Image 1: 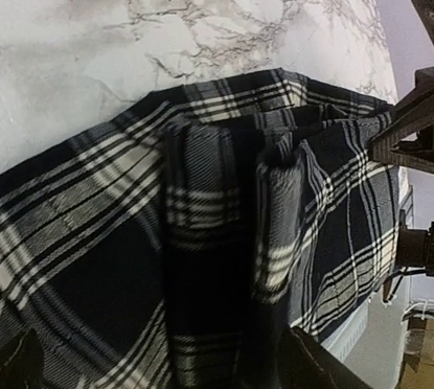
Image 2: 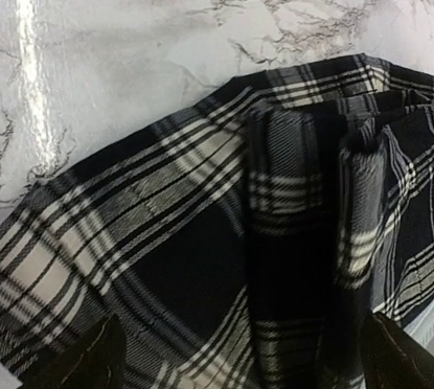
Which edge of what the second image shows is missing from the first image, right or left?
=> left
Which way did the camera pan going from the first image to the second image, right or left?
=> left
